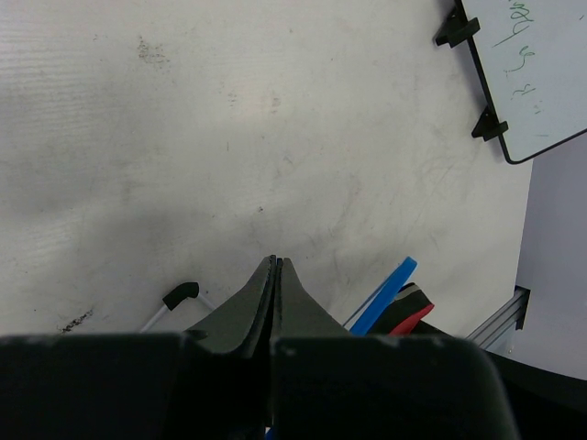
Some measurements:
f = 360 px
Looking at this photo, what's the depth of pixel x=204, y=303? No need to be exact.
approx. 273 mm
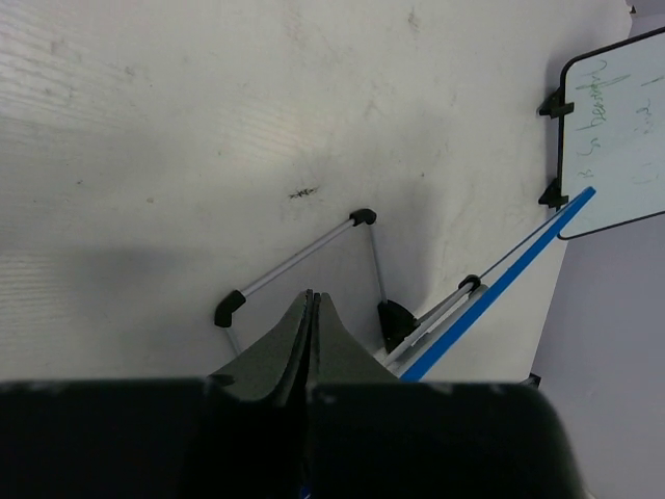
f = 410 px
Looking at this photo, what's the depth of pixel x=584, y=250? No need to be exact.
approx. 816 mm
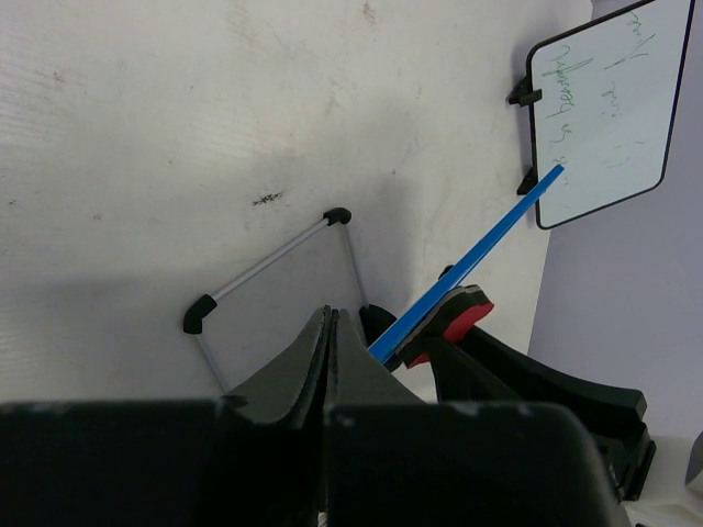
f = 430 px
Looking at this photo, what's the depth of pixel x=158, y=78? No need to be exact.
approx. 221 mm
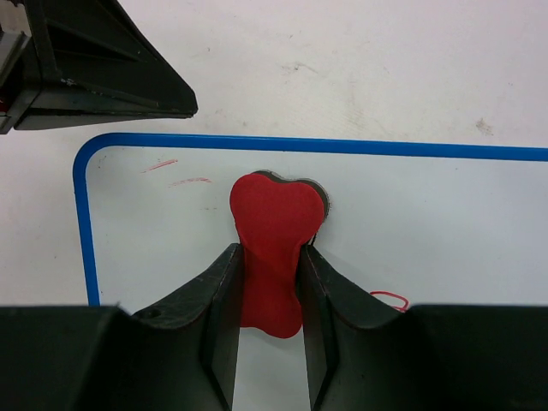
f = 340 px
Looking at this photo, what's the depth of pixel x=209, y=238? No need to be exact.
approx. 151 mm
